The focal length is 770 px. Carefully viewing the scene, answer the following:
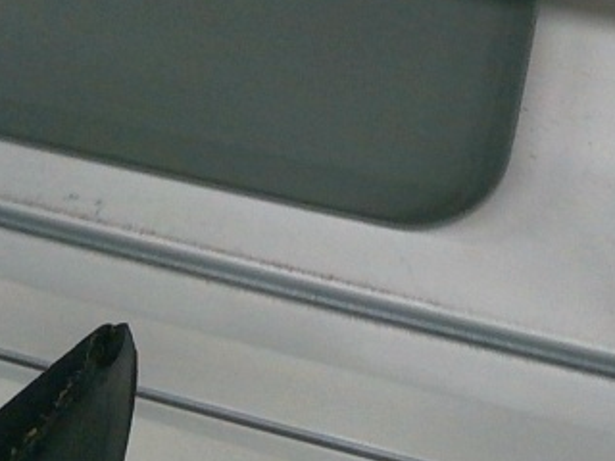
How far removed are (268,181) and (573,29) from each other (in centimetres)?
13.5

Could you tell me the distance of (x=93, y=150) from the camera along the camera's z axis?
10.60 inches

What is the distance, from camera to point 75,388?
87mm

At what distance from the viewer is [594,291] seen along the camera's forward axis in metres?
0.238

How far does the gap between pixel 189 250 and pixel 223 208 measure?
18 millimetres

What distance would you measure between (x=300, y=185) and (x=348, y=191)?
0.016 meters

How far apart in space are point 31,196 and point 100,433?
0.620 ft

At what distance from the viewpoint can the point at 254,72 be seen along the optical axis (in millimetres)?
281

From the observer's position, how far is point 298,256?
249 millimetres

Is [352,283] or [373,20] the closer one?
[352,283]

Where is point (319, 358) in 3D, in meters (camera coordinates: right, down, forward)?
(0.005, 0.042, 0.258)

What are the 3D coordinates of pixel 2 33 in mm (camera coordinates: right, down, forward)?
(-115, -75, 298)

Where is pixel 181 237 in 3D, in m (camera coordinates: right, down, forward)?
(-0.040, 0.002, 0.255)

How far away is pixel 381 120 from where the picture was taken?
267 millimetres

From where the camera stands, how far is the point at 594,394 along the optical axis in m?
0.232

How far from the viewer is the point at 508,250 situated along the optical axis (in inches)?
9.70

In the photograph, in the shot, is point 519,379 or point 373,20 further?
point 373,20

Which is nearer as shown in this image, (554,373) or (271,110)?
(554,373)

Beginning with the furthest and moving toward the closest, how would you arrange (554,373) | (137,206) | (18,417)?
(137,206)
(554,373)
(18,417)

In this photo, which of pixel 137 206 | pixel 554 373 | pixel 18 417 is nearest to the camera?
pixel 18 417

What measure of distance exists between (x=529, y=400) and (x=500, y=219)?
58 mm

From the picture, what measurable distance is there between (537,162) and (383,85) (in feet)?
0.200

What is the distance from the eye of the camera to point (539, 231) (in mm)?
249
